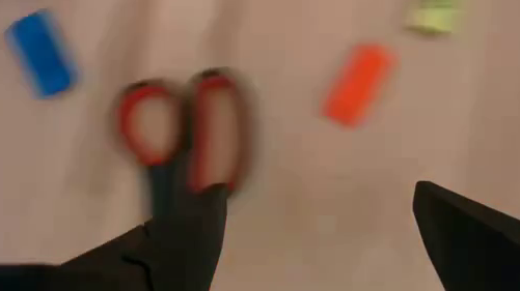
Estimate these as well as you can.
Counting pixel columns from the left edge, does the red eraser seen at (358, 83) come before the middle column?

no

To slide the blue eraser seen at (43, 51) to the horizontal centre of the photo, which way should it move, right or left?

right

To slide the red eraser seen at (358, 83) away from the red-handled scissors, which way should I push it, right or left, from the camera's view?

right

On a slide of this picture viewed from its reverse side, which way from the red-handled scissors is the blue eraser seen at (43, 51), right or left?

right

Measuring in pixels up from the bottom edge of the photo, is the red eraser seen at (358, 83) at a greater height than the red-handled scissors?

yes

